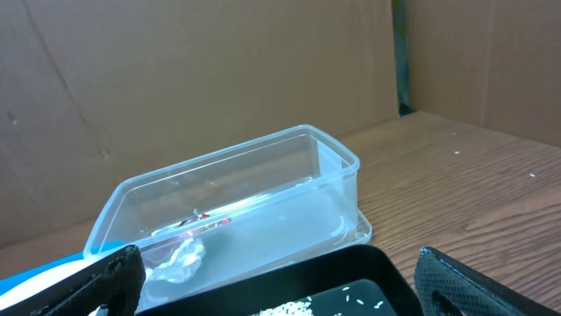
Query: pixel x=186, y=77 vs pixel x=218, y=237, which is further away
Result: pixel x=186, y=77
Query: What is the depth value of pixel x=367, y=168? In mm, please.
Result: 520 millimetres
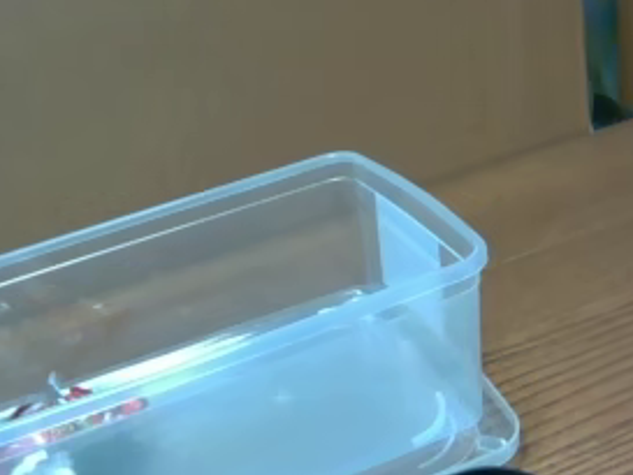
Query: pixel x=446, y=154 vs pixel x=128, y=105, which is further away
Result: pixel x=446, y=154
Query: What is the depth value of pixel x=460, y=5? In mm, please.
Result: 649 millimetres
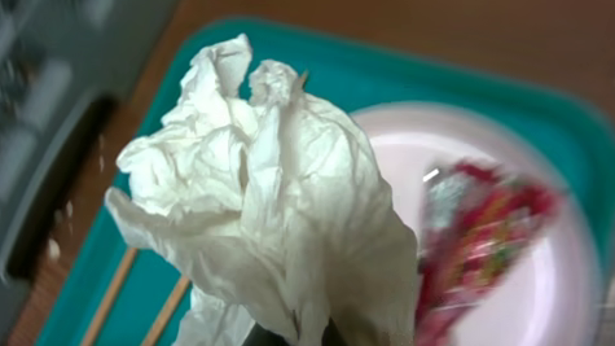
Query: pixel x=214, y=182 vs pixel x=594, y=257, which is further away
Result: pixel x=594, y=257
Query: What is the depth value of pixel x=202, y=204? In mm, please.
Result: 97 millimetres
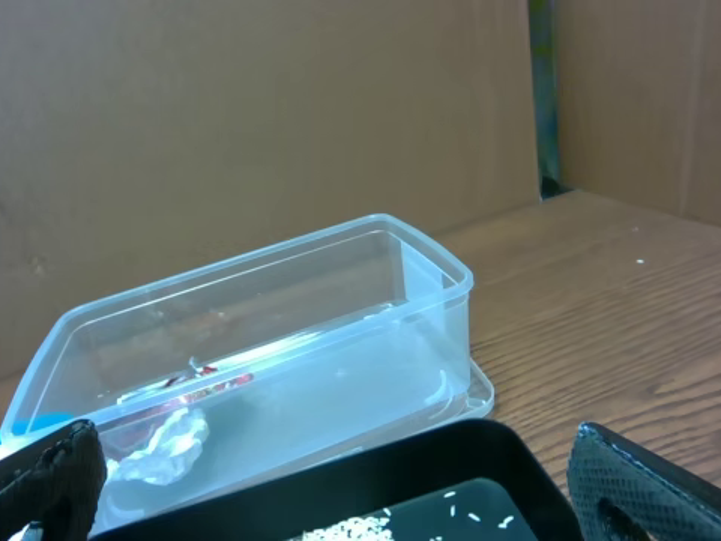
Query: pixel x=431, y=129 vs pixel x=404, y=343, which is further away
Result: pixel x=431, y=129
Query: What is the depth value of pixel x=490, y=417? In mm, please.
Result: 359 millimetres
